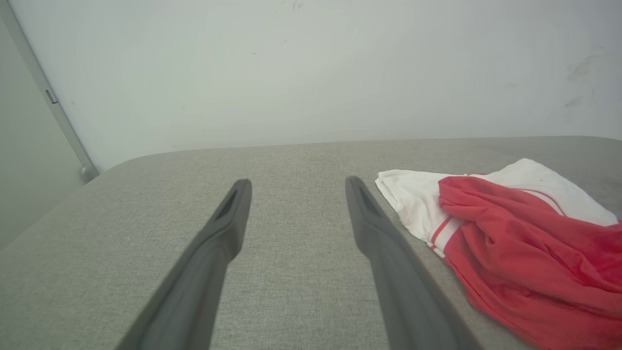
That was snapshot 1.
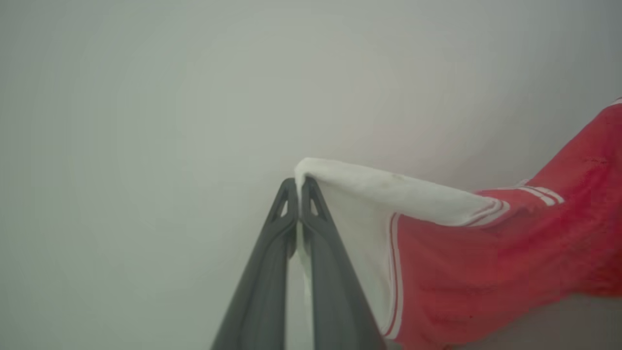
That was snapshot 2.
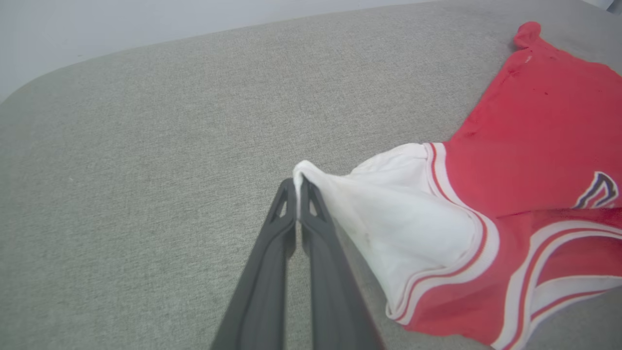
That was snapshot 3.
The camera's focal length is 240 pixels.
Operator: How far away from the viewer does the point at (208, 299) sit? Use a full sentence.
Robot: Measured from the camera, the point at (208, 299) is 6.2 inches away.
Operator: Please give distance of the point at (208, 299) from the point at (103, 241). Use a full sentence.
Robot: The segment joining the point at (208, 299) and the point at (103, 241) has a length of 3.9 inches.
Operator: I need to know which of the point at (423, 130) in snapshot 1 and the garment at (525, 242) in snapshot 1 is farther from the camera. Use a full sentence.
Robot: Comparing how far the point at (423, 130) in snapshot 1 and the garment at (525, 242) in snapshot 1 are from the camera, the farther is the point at (423, 130) in snapshot 1.
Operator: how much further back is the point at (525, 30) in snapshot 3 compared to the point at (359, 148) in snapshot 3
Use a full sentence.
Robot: Behind the point at (359, 148) in snapshot 3, at a greater camera distance, sits the point at (525, 30) in snapshot 3, by 3.7 inches.
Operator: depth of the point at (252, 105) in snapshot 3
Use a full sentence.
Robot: The distance from the camera to the point at (252, 105) in snapshot 3 is 9.8 inches.
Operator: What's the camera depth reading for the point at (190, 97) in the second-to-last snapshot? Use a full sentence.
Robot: The estimated depth of the point at (190, 97) in the second-to-last snapshot from the camera is 11.1 inches.
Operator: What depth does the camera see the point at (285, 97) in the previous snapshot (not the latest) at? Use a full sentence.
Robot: The camera is separated from the point at (285, 97) in the previous snapshot (not the latest) by 12.7 inches.
